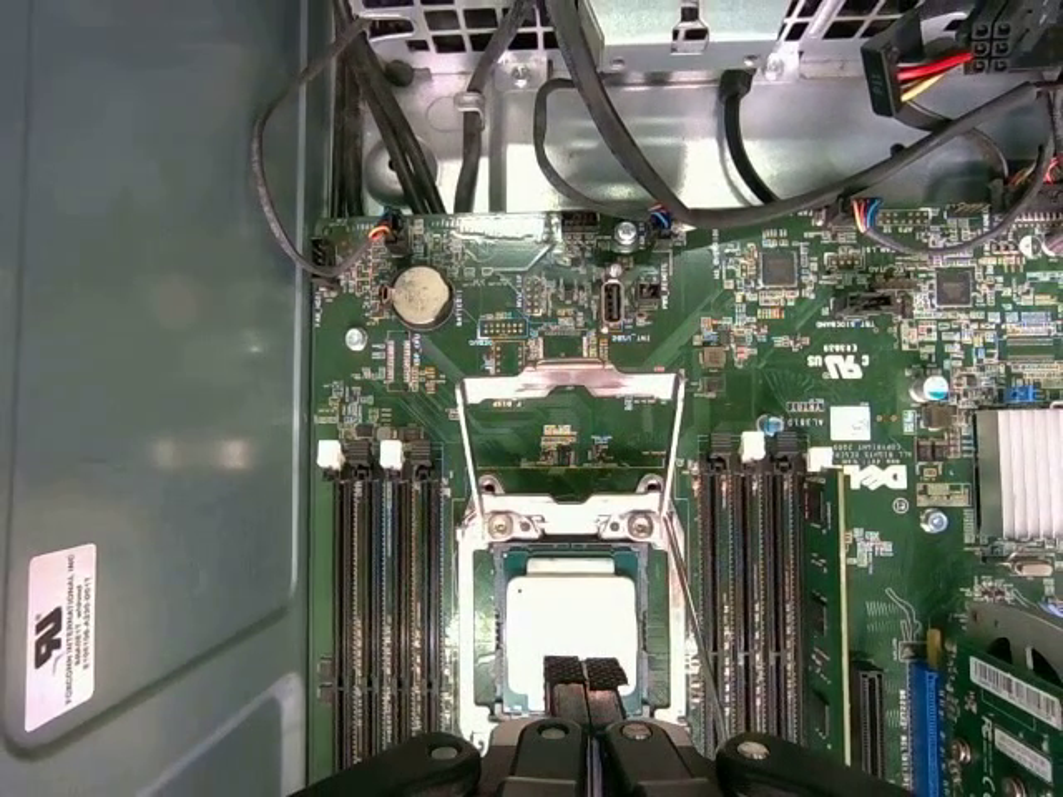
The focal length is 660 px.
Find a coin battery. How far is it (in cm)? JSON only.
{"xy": [419, 298], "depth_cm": 22.4}
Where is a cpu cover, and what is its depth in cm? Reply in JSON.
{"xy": [568, 374], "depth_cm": 22.3}
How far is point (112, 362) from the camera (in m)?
0.134
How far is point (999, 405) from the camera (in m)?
0.217
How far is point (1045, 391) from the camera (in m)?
0.216
